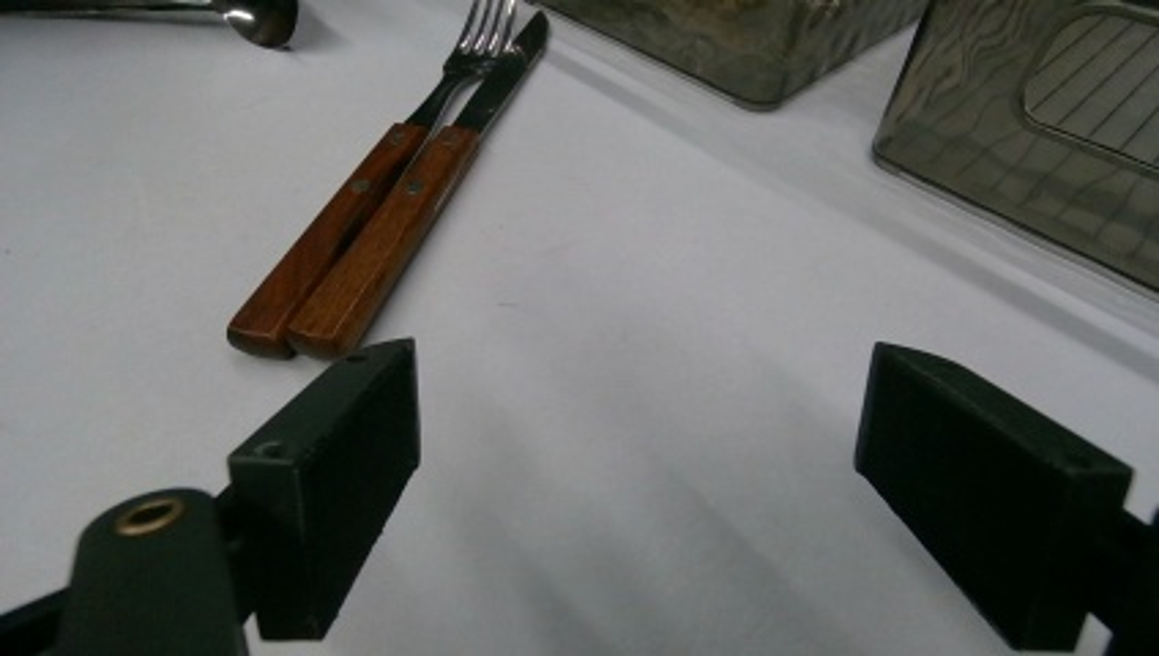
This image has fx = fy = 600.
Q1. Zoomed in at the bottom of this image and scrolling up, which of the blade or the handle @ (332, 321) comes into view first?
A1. The handle.

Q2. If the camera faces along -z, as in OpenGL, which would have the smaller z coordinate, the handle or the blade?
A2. The blade.

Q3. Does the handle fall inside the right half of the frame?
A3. No.

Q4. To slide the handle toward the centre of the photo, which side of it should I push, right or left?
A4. Left.

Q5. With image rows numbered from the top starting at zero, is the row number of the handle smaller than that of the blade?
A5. No.

